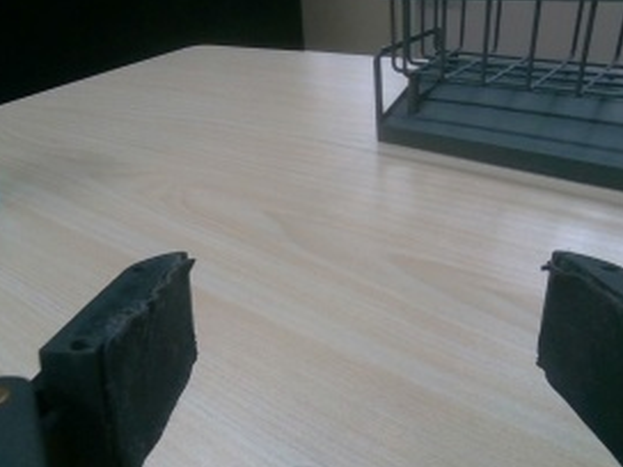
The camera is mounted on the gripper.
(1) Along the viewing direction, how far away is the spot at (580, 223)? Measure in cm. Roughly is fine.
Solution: Roughly 25 cm
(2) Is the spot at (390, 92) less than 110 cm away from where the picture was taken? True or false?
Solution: True
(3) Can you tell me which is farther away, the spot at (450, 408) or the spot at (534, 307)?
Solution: The spot at (534, 307)
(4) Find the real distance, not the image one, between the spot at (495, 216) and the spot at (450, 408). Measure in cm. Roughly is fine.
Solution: Roughly 13 cm
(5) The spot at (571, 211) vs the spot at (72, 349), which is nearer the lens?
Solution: The spot at (72, 349)
